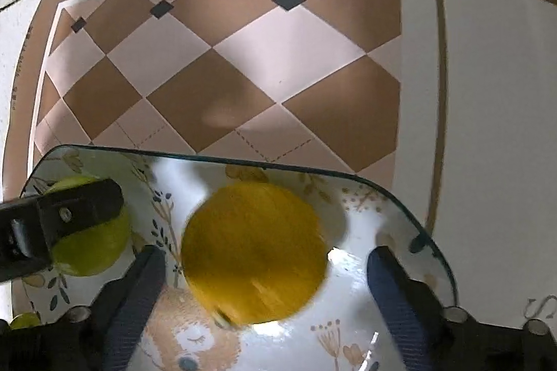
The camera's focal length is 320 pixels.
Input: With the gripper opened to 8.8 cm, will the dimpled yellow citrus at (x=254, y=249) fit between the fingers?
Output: yes
